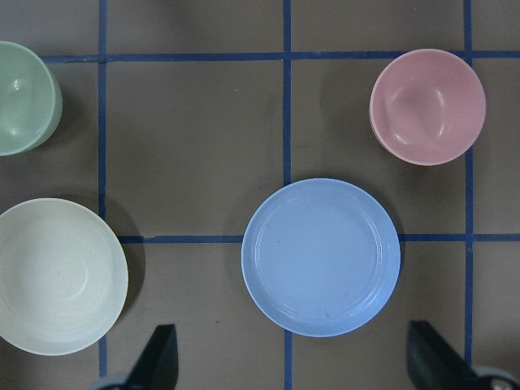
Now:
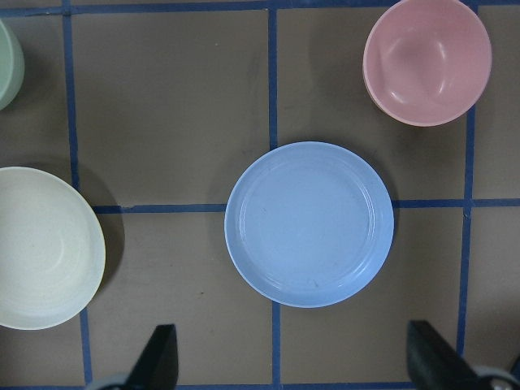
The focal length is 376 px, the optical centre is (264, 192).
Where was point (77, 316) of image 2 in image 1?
[97, 343]
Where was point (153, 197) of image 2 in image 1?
[174, 228]
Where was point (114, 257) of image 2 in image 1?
[135, 286]
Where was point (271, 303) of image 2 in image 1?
[284, 332]
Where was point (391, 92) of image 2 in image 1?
[395, 134]
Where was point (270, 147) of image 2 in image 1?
[284, 183]
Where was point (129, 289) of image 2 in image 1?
[147, 317]
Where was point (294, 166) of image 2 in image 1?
[306, 200]
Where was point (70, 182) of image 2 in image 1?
[97, 213]
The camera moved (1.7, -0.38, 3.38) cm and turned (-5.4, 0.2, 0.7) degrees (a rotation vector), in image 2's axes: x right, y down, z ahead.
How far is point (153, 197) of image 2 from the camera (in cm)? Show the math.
Same point in image 1: (174, 228)
Lens distortion: small
Corrected for the turn = (174, 228) rotated by (5.4, -0.2, -0.7) degrees = (173, 194)
Parallax in x = 173 - 153 = 20 px
Pixels from centre = 173 - 264 = -91 px
Depth = (focal length * move right - pixels from centre * move ahead) / parallax = (376 * 1.7 - (-91) * 3.38) / 20 = (639.2 - (-307.58)) / 20 = 946.78 / 20 = 47.3 cm
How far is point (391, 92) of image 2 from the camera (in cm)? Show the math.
Same point in image 1: (395, 134)
Lens distortion: small
Corrected for the turn = (395, 134) rotated by (5.4, -0.2, -0.7) degrees = (395, 96)
Parallax in x = 395 - 391 = 4 px, too small to triangulate
Depth ≈ 44.5 cm
